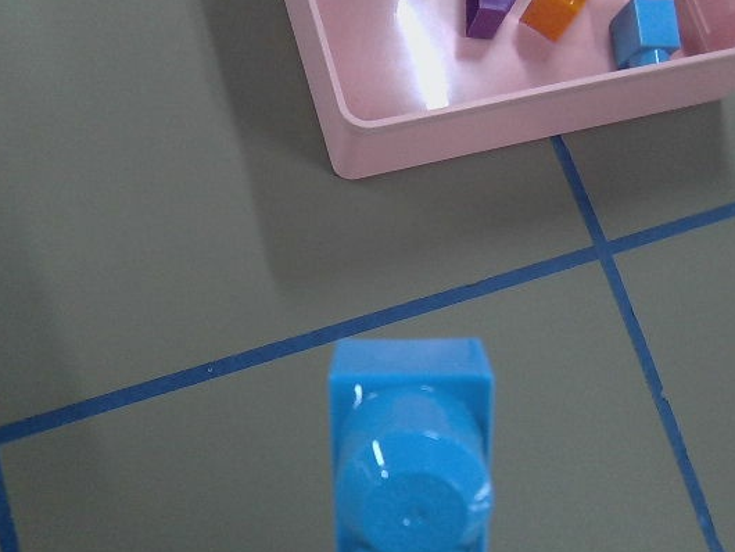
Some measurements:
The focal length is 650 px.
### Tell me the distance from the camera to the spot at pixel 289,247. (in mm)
409 millimetres

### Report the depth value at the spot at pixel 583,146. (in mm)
456 millimetres

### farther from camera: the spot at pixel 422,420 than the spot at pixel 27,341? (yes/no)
no

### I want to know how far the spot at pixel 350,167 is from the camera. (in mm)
394 millimetres

